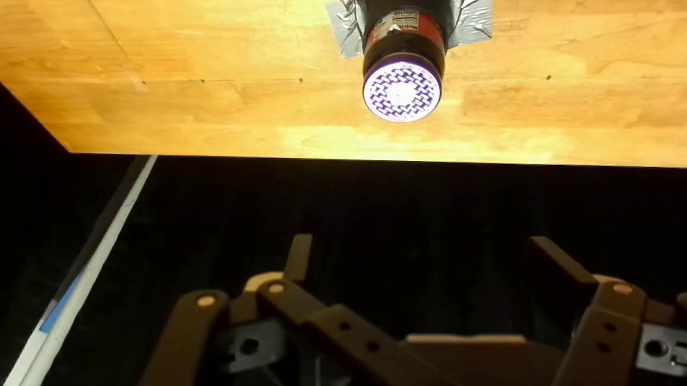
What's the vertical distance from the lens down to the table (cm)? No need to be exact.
About 42 cm.

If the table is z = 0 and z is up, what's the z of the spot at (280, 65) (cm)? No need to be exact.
About 0 cm.

